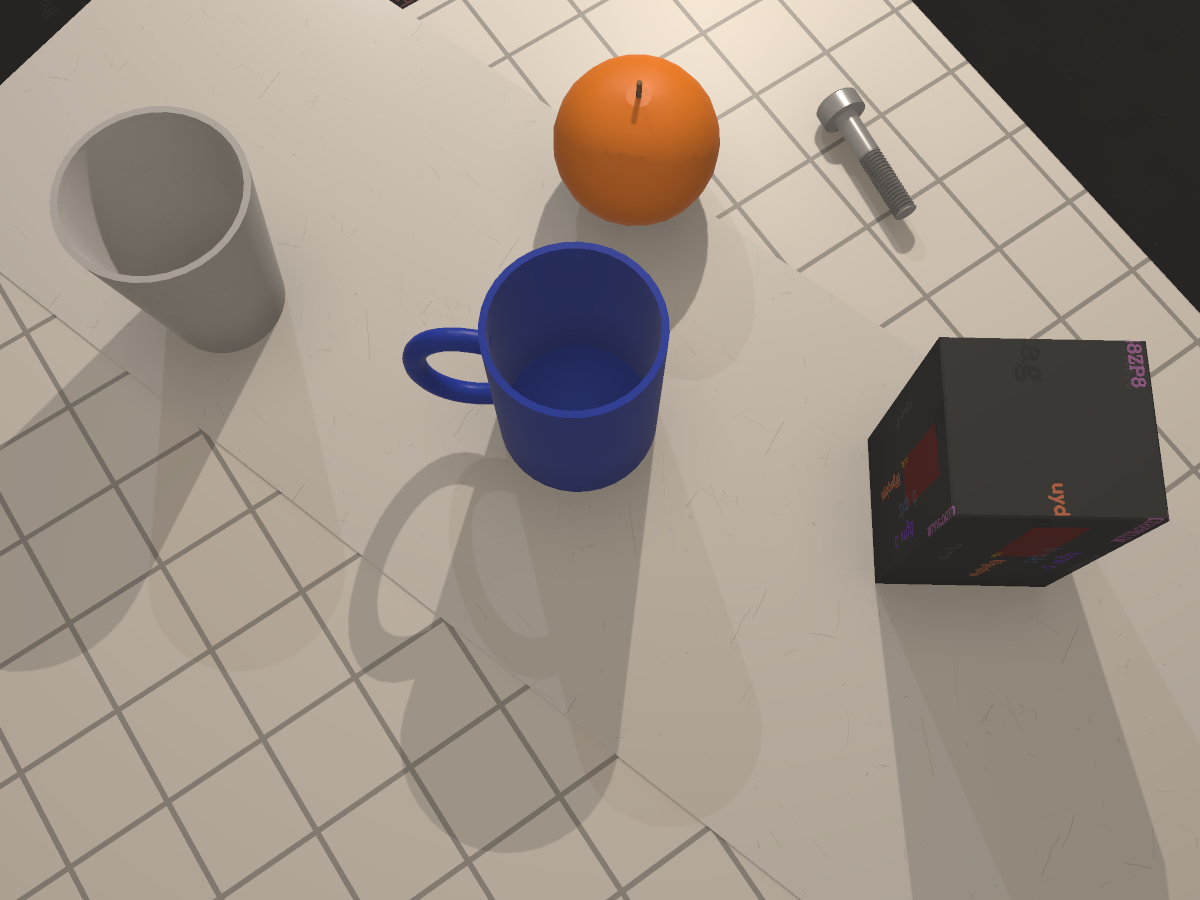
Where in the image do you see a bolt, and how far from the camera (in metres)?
[864, 147], 0.578 metres

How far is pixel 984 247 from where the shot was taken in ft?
1.902

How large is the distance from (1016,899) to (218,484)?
1.298 ft

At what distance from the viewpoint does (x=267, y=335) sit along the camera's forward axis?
564mm

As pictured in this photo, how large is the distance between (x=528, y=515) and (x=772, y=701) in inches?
5.42

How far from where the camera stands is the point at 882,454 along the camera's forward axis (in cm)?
51.7

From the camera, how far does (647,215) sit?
0.544 meters

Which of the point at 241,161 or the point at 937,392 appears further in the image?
the point at 241,161

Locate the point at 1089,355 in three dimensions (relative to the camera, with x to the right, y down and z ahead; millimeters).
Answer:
(181, -35, 429)

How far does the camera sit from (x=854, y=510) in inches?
21.17

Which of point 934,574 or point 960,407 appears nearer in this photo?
point 960,407

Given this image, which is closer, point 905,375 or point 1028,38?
point 905,375

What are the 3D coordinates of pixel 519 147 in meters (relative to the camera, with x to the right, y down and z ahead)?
(-0.041, -0.155, 0.596)

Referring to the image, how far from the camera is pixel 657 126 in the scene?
518 millimetres

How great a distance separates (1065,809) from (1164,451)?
0.174m

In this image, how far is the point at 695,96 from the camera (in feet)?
1.739

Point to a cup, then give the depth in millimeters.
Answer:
[168,218], 541 millimeters

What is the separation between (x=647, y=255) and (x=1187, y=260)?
39.8cm

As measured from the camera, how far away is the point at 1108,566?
1.738 feet
